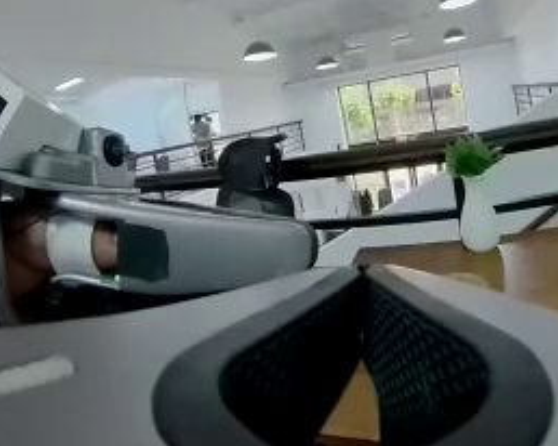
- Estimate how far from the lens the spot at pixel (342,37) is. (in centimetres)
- about 596.7 centimetres
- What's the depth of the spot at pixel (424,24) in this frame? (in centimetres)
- about 526.8 centimetres
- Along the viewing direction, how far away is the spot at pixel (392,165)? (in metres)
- about 0.954 metres
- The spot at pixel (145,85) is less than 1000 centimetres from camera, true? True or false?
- true
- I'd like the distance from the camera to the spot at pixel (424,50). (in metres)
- about 5.439 metres
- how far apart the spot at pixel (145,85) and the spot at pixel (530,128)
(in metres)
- about 6.003 metres
